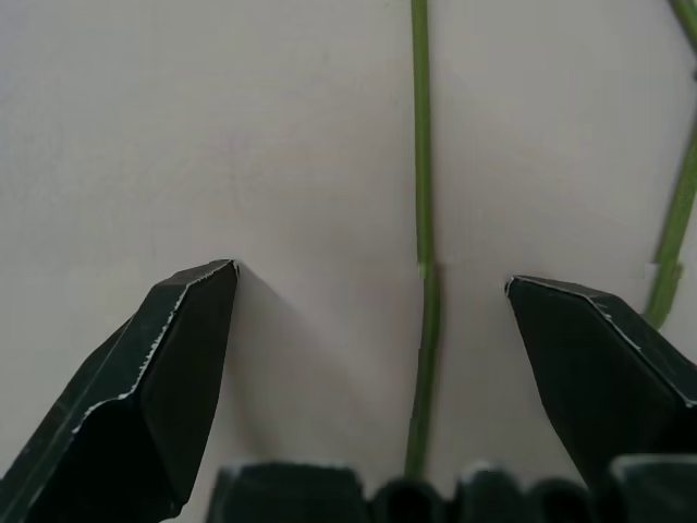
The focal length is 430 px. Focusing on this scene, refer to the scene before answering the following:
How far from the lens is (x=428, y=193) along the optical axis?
0.341ft

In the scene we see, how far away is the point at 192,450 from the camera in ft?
0.228

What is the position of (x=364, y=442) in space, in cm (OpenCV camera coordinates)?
(0.5, 4.1, 9.7)

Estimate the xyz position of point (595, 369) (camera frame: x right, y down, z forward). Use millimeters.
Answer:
(41, 18, 70)

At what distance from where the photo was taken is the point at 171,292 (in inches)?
2.81

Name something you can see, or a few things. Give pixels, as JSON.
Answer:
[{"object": "wire hanger", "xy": [431, 300]}]

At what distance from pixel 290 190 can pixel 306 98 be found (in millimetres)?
24

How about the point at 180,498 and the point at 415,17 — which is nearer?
the point at 180,498

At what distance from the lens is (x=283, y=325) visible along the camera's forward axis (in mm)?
101

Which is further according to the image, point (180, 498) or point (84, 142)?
point (84, 142)

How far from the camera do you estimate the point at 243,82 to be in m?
0.109

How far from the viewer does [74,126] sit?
107mm

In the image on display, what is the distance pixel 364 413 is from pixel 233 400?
0.030 meters

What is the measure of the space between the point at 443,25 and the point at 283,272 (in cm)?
7.5

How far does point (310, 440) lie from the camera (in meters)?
0.097

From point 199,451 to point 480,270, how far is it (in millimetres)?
70

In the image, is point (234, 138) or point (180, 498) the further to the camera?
point (234, 138)

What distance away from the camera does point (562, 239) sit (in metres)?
0.103
